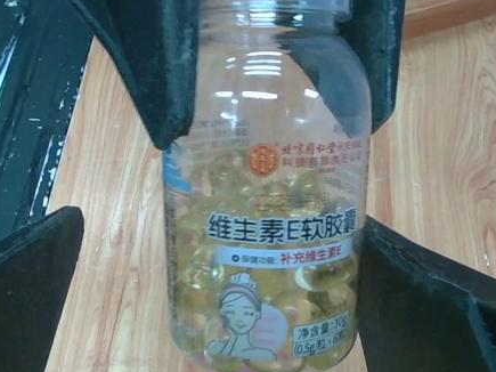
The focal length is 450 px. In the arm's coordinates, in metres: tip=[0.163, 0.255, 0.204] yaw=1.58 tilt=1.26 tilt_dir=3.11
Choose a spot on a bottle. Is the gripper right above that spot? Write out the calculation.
Bottle: at (266, 175)
Where the gripper would land: (208, 219)
Error right in the image ≈ 0.007 m
Error up in the image ≈ -0.007 m, ignoring height (the point only appears above the landing spot because of the viewpoint)
Image right, in the arm's axes = (cos(yaw), sin(yaw)) = (cos(1.58), sin(1.58)) = (-0.009, 1.000)
Image up, in the arm's axes = (-sin(yaw), cos(yaw)) = (-1.000, -0.009)
Move = error right * image right + error up * image up = 0.007 * (-0.009, 1.000) + (-0.007) * (-1.000, -0.009) = (0.007, 0.007) m
Goal = tip + move = (0.163, 0.255) + (0.007, 0.007) = (0.170, 0.262) m
Distance to move = sqrt(0.007^2 + 0.007^2) = 0.010 m
Lined up (within 0.02 m)? 0.010 < 0.02, so yes
